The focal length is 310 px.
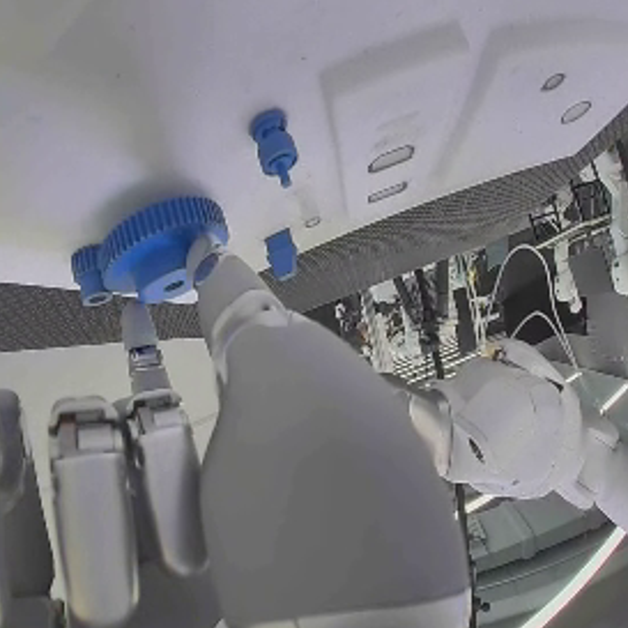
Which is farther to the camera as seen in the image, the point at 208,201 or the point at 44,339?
the point at 44,339

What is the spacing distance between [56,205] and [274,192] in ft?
0.345

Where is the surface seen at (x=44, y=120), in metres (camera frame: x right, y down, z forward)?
(-0.069, -0.047, 0.058)

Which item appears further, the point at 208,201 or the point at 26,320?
the point at 26,320

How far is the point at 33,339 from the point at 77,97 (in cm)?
23.2

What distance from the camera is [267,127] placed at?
10.5cm

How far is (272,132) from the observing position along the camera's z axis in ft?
0.344

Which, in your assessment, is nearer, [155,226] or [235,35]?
[235,35]

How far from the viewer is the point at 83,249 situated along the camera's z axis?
119 millimetres

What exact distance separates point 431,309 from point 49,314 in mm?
779

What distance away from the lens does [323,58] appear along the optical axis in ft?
0.295

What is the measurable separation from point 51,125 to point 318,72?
83 mm

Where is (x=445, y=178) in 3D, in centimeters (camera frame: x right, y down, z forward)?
(9.5, -7.7, 21.1)

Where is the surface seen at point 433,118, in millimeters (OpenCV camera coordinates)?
(59, -72, 135)

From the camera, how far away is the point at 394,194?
0.204m

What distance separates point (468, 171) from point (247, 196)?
15.9 cm

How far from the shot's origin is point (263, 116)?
0.340 feet

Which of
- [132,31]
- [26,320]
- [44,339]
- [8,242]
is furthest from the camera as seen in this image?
[44,339]

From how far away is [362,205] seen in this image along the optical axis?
8.04 inches

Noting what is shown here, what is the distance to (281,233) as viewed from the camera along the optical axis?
0.688 ft

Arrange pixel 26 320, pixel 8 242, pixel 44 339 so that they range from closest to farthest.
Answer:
1. pixel 8 242
2. pixel 26 320
3. pixel 44 339

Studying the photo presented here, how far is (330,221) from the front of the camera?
0.746 feet

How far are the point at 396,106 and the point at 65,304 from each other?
0.747 feet
